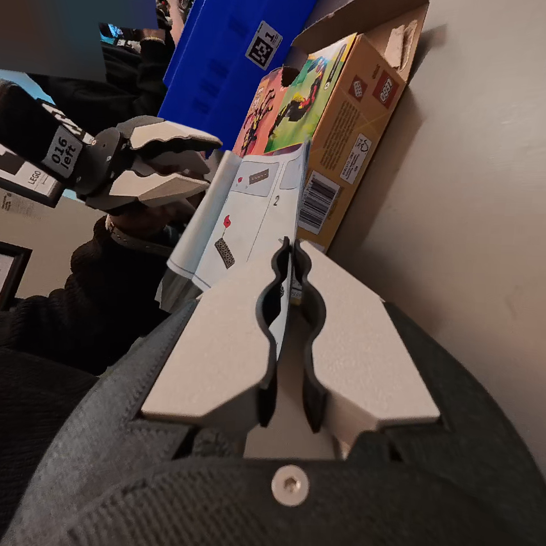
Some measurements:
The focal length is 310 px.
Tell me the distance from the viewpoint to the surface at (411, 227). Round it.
15cm
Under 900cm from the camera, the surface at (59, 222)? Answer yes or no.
yes
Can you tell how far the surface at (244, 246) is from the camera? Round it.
19cm
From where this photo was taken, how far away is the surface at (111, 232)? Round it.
39cm
